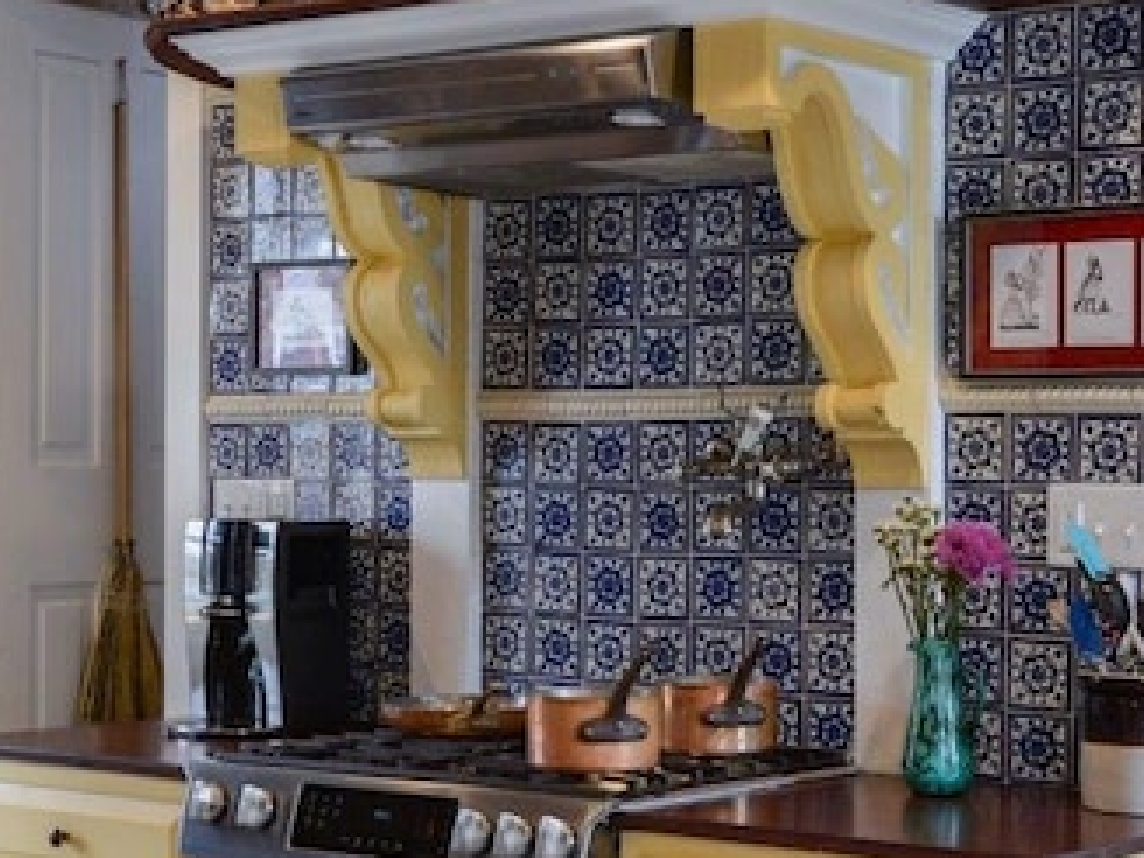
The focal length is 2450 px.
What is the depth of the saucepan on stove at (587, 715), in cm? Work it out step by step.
Endpoints: (525, 711), (664, 711)
True size ≈ 18.1 cm
Size in pixels = 664 − 525 = 139 px
Depth = focal length × true size / size in pixels = 2450 × 18.1 / 139 = 319.0 cm
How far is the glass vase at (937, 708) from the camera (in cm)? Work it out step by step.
Endpoints: (938, 637), (937, 798)
True size ≈ 21.1 cm
Size in pixels = √((938 − 937)² + (798 − 637)²) = 161 px
Depth = focal length × true size / size in pixels = 2450 × 21.1 / 161 = 321.1 cm
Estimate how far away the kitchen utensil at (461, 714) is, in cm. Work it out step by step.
Endpoints: (379, 724), (526, 713)
True size ≈ 21.7 cm
Size in pixels = √((526 − 379)² + (724 − 713)²) = 147 px
Depth = focal length × true size / size in pixels = 2450 × 21.7 / 147 = 361.7 cm
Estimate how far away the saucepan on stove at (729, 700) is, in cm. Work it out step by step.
Endpoints: (757, 642), (757, 756)
True size ≈ 15.8 cm
Size in pixels = 756 − 642 = 114 px
Depth = focal length × true size / size in pixels = 2450 × 15.8 / 114 = 339.6 cm
